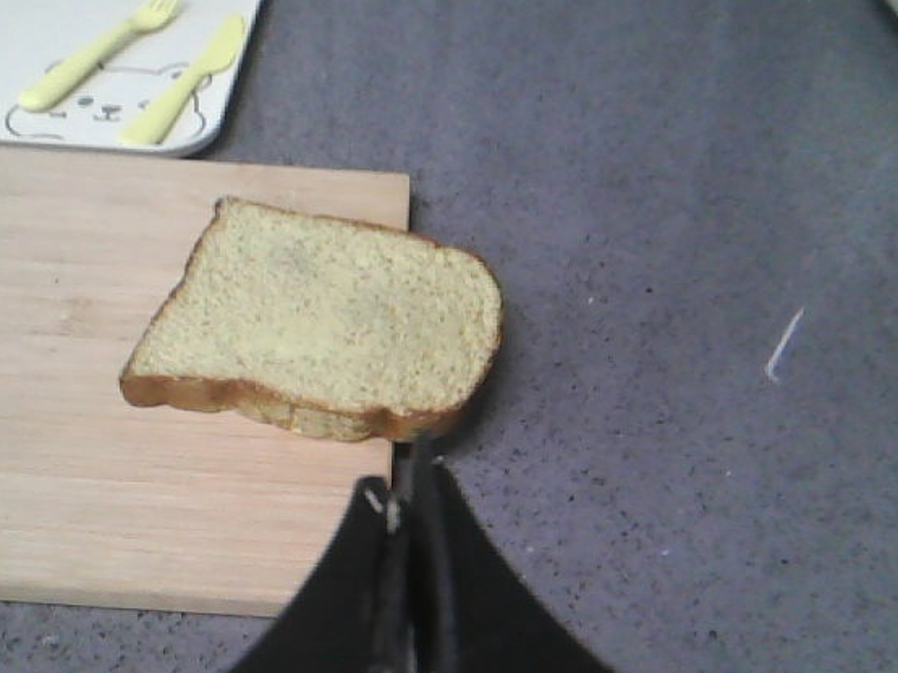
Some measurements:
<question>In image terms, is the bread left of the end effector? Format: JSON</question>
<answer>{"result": true}</answer>
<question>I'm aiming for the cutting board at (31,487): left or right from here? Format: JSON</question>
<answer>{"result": "left"}</answer>
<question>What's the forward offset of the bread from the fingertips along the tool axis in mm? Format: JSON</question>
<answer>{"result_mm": 211}</answer>
